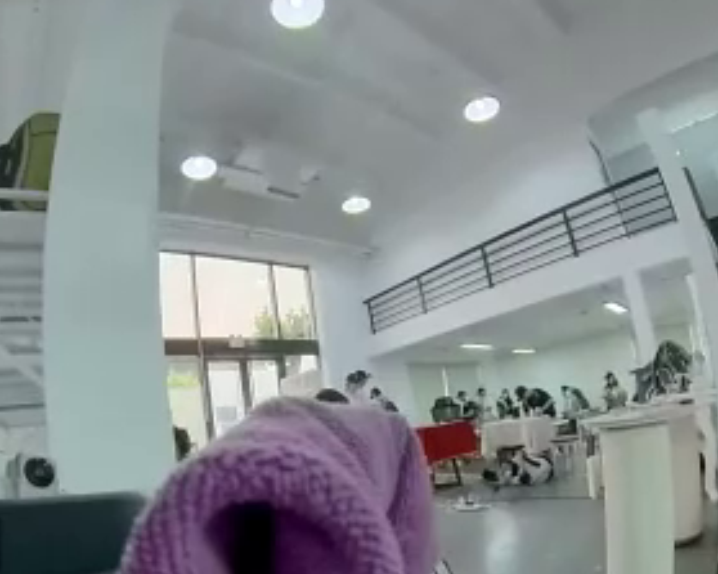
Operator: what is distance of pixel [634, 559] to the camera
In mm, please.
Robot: 1142 millimetres
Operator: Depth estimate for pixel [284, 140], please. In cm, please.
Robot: 630.1 centimetres
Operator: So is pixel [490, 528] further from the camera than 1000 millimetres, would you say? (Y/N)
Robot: Y
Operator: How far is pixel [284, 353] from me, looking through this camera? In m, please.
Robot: 7.388 metres
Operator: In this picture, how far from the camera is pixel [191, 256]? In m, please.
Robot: 7.071 metres
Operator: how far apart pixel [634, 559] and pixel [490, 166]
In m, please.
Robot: 6.970 metres
